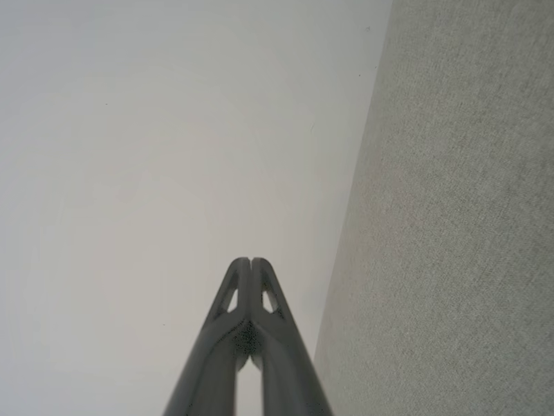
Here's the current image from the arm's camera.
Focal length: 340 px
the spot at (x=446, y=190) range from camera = 21.5 centimetres.
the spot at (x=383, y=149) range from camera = 31.1 centimetres.
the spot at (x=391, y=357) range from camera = 28.4 centimetres.
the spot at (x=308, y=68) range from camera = 54.2 centimetres.
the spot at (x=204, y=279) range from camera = 72.9 centimetres.
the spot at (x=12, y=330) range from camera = 74.6 centimetres.
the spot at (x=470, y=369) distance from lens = 19.2 centimetres.
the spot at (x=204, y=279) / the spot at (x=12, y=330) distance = 49.0 centimetres.
